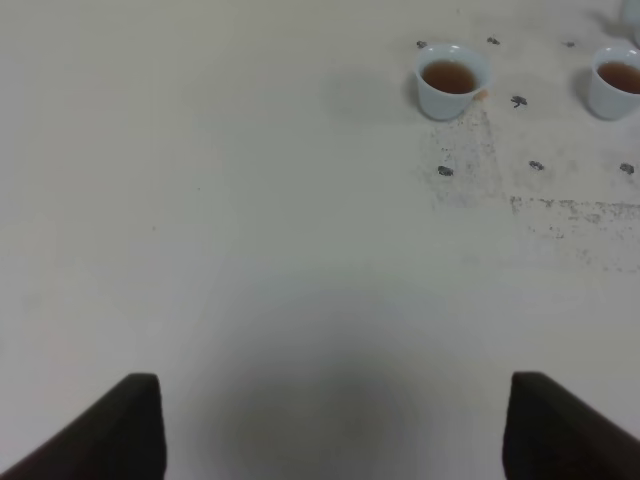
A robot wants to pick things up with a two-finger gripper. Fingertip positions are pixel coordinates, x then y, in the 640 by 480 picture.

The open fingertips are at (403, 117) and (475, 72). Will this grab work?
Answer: Yes

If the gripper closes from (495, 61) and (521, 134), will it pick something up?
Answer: No

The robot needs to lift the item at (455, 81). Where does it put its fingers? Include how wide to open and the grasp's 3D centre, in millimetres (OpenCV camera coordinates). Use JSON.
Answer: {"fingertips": [[395, 84], [494, 108]], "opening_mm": 80, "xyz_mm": [94, -117, 482]}

